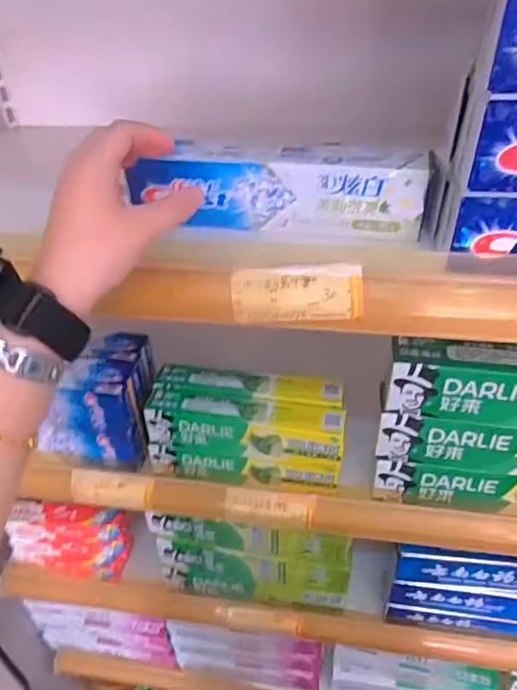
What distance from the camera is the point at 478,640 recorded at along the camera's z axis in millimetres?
635

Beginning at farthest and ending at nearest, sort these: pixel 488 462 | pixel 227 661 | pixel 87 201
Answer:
1. pixel 227 661
2. pixel 488 462
3. pixel 87 201

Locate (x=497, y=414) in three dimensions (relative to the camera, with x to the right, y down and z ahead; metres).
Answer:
(0.193, 0.056, 0.413)

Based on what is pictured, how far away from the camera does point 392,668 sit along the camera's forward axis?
2.486ft

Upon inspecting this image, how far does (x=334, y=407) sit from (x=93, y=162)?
0.294m

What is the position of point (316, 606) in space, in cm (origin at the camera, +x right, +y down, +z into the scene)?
(7.2, 32.9, 64.4)

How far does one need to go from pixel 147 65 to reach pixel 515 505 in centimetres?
73.1

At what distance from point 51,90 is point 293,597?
73.3cm

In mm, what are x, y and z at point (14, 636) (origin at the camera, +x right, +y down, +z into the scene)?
(-399, 477, 839)

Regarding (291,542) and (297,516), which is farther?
(291,542)

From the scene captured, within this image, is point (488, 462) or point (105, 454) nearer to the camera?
point (488, 462)

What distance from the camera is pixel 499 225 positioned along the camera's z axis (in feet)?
1.058

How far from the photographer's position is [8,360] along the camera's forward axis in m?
0.254

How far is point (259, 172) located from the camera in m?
0.377

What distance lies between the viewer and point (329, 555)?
1.888 feet

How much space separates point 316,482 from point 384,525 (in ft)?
0.309

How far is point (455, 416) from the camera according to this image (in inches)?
16.60

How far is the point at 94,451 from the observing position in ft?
1.704

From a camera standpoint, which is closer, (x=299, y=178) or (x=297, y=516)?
(x=299, y=178)

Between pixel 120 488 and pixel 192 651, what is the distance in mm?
431

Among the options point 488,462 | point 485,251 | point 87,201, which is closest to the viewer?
point 87,201

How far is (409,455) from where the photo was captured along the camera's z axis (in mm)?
457

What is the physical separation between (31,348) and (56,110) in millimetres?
577
